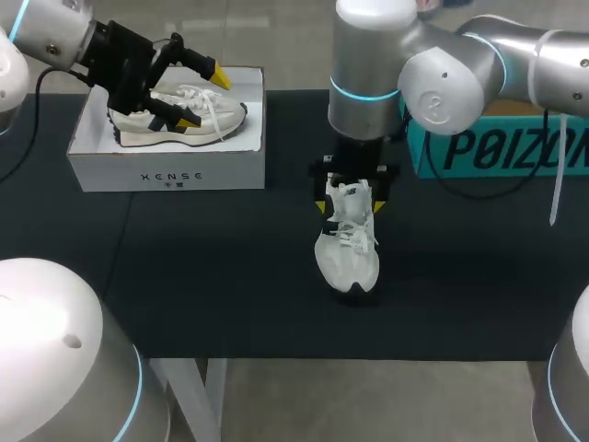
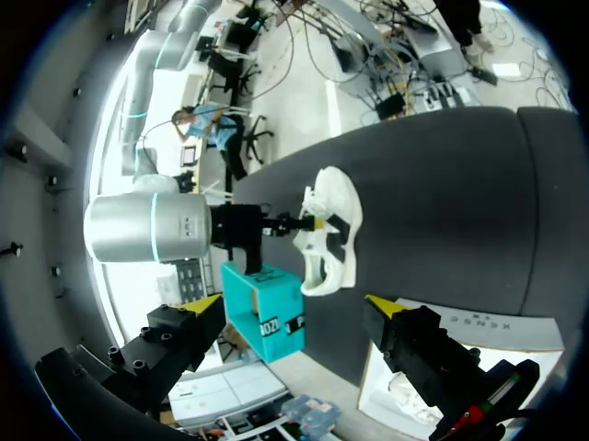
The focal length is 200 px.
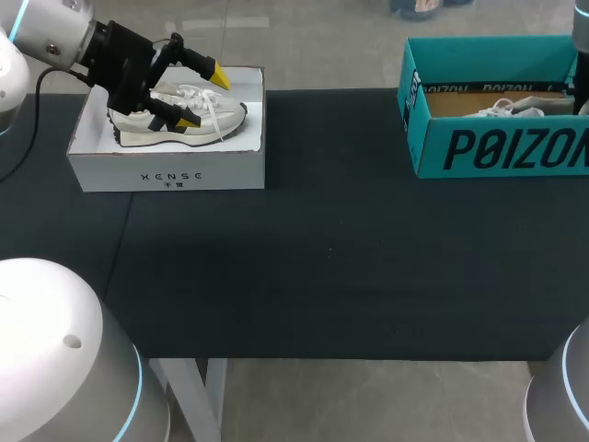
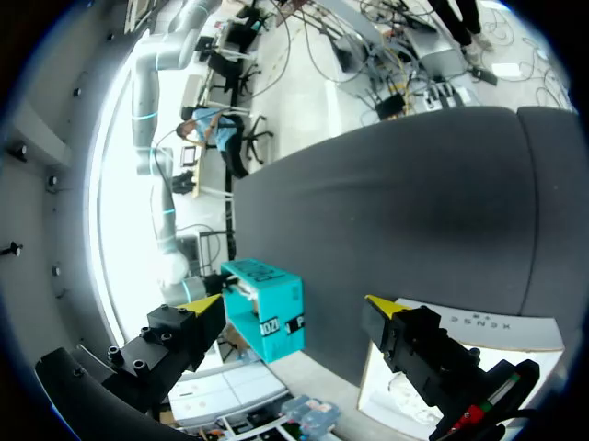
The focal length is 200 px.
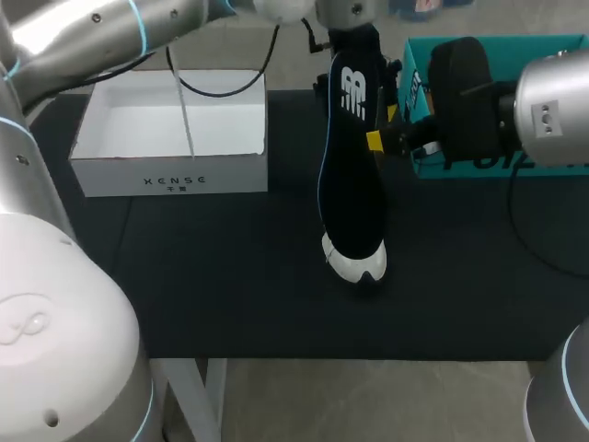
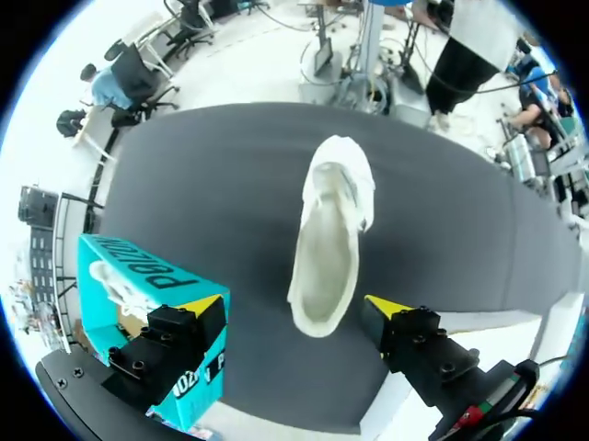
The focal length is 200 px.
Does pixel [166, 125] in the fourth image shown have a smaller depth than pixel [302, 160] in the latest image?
No
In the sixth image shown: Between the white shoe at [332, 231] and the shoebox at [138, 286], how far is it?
About 0.26 m
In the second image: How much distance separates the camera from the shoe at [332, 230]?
About 0.40 m
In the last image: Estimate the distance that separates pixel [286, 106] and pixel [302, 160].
About 0.14 m
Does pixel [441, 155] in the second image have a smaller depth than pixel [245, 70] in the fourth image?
Yes
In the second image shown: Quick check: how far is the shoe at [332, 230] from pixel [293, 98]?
About 1.99 m
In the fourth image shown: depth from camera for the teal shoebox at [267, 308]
About 0.52 m
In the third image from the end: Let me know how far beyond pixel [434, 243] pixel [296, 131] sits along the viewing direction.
About 1.50 m
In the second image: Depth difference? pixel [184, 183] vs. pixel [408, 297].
About 2.21 m
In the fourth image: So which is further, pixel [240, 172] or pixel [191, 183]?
Pixel [191, 183]
